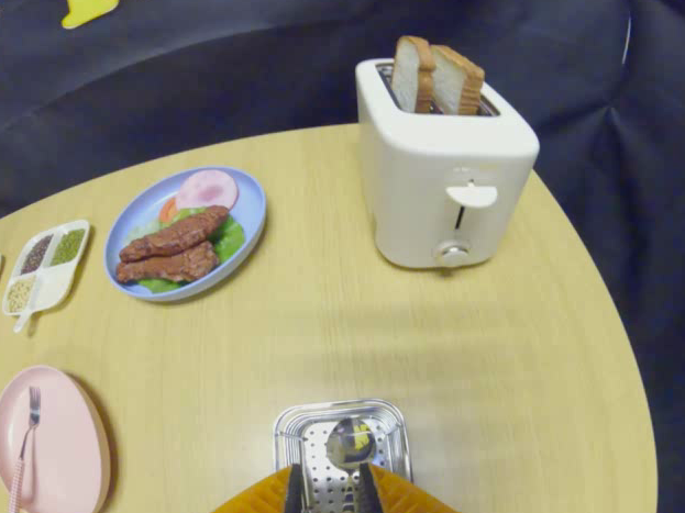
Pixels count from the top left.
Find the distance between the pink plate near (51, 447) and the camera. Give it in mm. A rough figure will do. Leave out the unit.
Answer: 225
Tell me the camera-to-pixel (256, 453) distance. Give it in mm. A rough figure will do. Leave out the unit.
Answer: 244
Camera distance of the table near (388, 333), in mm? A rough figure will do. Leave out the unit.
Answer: 313
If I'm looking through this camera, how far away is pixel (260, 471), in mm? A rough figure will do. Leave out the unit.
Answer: 233
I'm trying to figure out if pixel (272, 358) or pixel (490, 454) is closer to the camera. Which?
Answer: pixel (490, 454)
